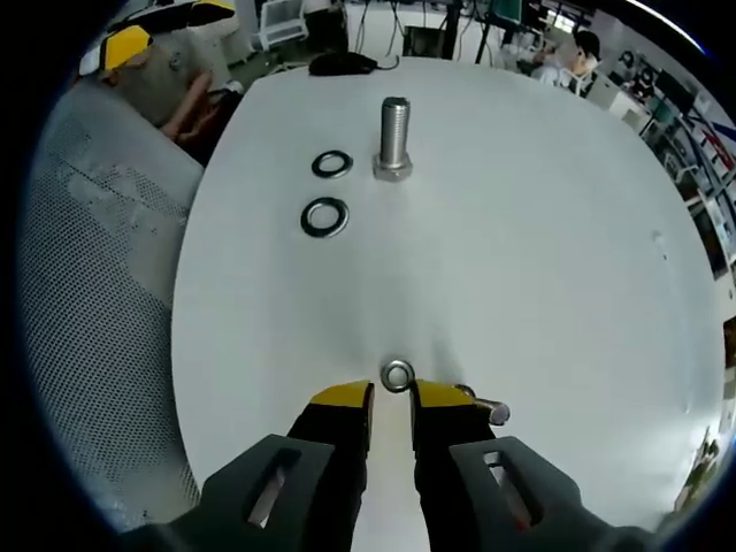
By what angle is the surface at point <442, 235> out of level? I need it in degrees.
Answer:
0
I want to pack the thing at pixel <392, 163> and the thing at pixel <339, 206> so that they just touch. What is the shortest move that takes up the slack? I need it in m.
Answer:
0.034
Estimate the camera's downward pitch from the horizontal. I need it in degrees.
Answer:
68
